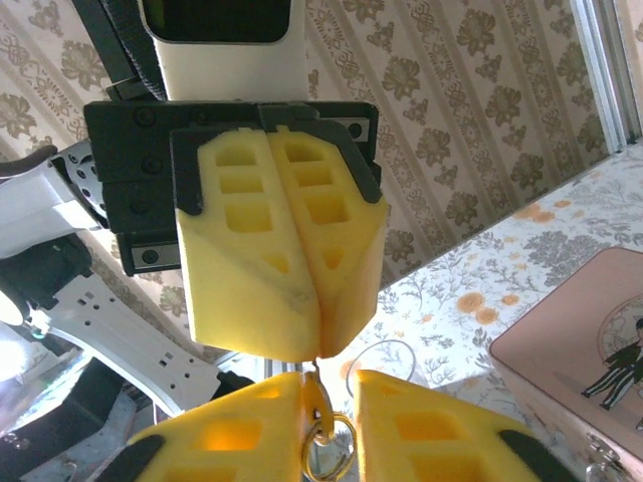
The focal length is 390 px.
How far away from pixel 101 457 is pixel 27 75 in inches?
25.64

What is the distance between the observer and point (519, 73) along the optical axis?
0.678 metres

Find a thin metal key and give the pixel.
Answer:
(327, 442)

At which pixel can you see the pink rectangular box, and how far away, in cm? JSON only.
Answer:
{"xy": [568, 341], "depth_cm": 33.8}

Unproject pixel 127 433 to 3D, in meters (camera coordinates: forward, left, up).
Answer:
(0.721, 0.367, -0.358)

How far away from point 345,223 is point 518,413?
16.10 inches

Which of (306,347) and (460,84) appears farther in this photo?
(460,84)

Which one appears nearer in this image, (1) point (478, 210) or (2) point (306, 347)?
(2) point (306, 347)

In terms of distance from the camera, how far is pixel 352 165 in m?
0.107

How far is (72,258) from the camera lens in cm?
41.0

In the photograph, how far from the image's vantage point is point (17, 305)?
1.192 feet

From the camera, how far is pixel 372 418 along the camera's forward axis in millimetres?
68

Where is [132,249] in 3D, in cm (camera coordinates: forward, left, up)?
(14.7, 7.3, -0.3)

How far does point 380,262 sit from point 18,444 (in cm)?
82.4

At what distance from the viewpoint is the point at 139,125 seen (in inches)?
4.75

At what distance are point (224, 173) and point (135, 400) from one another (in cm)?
83.4

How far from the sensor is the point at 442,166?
28.49 inches

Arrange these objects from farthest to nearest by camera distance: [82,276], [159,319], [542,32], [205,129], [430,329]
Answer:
[159,319] → [542,32] → [430,329] → [82,276] → [205,129]

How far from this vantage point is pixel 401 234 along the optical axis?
76.4cm
